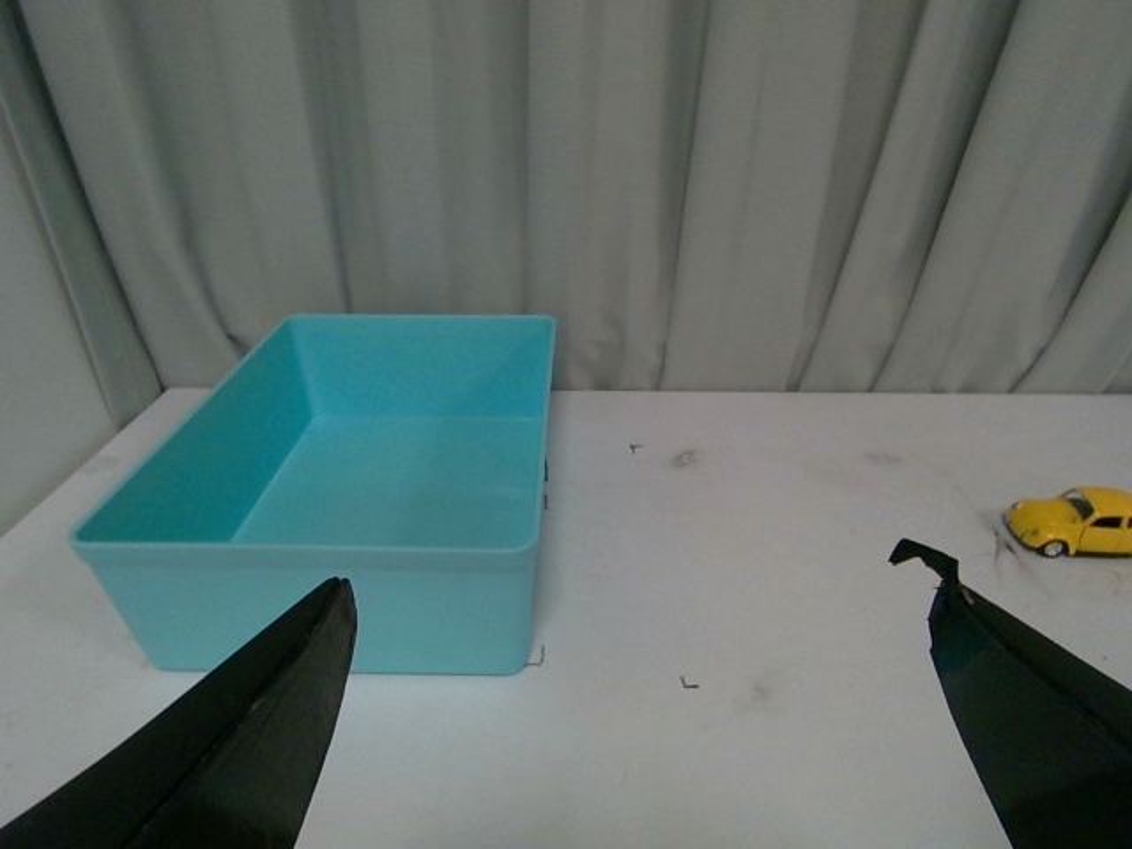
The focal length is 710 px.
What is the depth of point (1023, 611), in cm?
45.9
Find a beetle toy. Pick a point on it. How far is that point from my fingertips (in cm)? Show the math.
Where the fingertips would meet: pixel (627, 583), depth ~ 10.2 cm
Beetle toy: pixel (1079, 520), depth ~ 47.6 cm
Ahead = object depth - fingertip depth = 47.6 - 10.2 = 37.4 cm
Right of the fingertips ~ 34.1 cm
Down from the fingertips ~ 3.7 cm
Total distance = sqrt(ahead**2 + right**2 + down**2) = sqrt(37.4**2 + 34.1**2 + 3.7**2) = 50.7 cm
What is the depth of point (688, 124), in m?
0.560
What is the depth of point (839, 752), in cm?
37.1
